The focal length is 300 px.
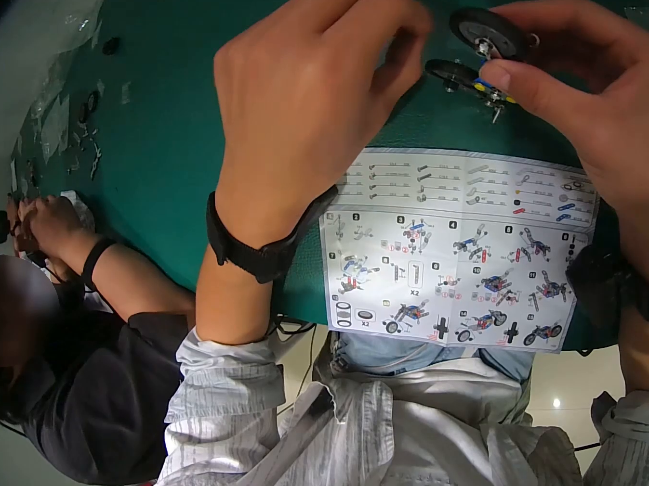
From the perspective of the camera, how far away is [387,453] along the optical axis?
0.221m

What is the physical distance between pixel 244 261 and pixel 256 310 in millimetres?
86

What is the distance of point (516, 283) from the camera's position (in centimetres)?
20.1

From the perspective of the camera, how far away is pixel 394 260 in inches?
9.43

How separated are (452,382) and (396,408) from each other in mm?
97

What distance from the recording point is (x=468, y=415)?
325 millimetres

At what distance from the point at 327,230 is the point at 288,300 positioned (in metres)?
0.094

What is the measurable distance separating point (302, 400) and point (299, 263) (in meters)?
0.153

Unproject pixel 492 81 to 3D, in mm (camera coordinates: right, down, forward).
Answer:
(73, -79, 107)

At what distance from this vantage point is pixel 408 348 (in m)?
0.374

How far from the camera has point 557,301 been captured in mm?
191

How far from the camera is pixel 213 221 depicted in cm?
18.5

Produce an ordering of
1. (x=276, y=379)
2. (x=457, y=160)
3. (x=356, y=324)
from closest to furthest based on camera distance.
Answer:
1. (x=457, y=160)
2. (x=356, y=324)
3. (x=276, y=379)

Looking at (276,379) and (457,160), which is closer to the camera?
(457,160)

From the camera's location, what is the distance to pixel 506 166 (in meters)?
0.182

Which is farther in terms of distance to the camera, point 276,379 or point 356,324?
point 276,379

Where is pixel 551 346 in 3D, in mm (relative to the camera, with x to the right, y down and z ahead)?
(207, 92, 202)

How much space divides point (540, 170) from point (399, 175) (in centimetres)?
10.8

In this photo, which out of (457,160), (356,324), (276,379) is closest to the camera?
(457,160)

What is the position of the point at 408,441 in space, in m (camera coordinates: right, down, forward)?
(0.080, 0.203, 0.246)

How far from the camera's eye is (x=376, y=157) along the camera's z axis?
0.723 ft

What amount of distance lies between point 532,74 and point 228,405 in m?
0.323
